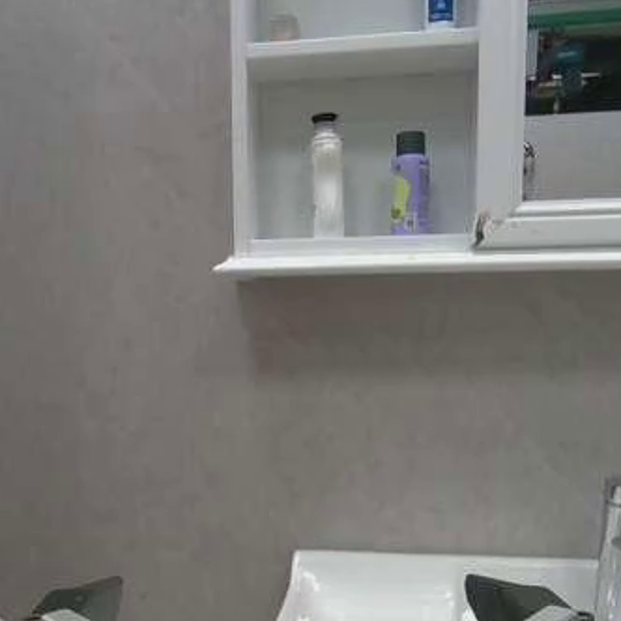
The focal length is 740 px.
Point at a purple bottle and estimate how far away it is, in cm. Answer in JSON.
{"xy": [410, 167], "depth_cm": 82.3}
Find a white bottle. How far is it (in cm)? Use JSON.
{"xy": [326, 141], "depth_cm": 84.2}
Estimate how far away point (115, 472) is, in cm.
101.2
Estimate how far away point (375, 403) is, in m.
0.940
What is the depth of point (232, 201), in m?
0.847
